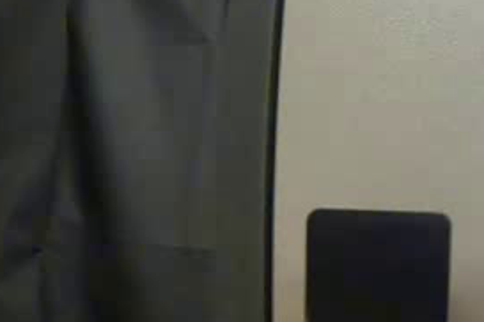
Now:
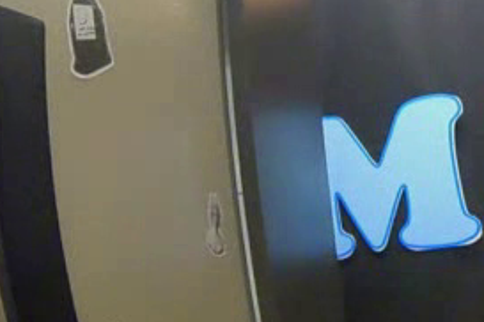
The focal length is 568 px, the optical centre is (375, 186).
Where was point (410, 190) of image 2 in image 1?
out of view
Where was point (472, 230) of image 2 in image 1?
out of view
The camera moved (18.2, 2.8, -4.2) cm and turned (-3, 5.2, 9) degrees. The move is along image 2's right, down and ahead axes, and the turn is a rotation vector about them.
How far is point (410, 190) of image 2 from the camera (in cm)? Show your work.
In image 1: out of view, so can't triangulate
Depth by eye ≈ 101.8 cm
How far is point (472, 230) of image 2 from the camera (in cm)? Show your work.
In image 1: out of view, so can't triangulate
Depth by eye ≈ 99.1 cm
